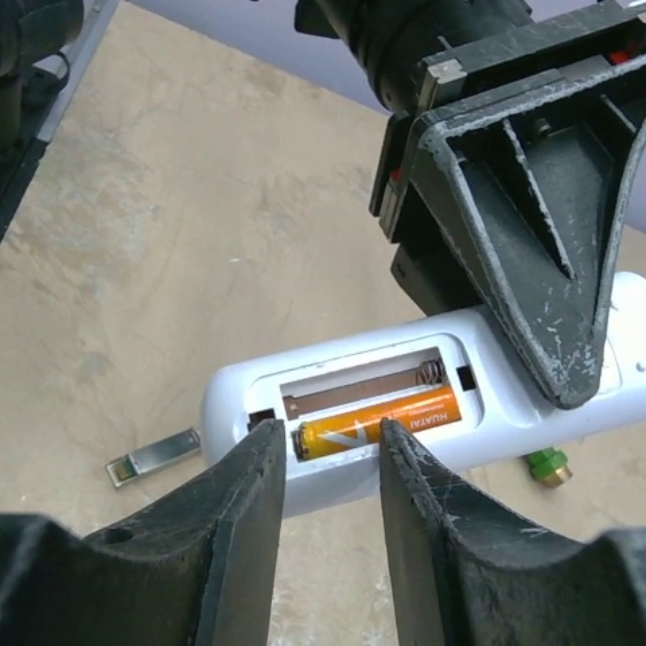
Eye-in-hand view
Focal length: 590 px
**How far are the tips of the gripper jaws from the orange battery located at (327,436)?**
About 0.1cm straight-line.

